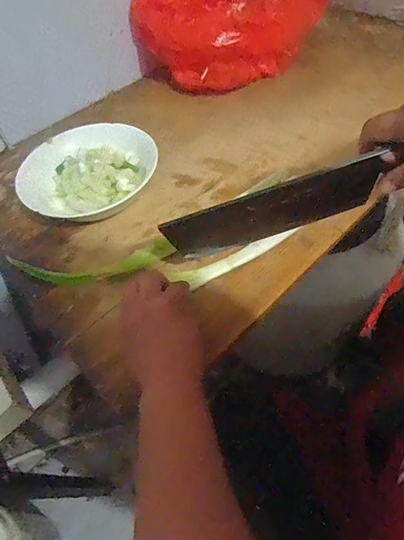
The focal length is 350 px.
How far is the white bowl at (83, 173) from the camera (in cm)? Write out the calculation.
Edges: (17, 171), (155, 171)
Physical size: about 21.7 cm
Size in the image = 155 - 17 = 138 px
Depth = focal length * physical size / size in the image = 350 * 21.7 / 138 = 55.0 cm
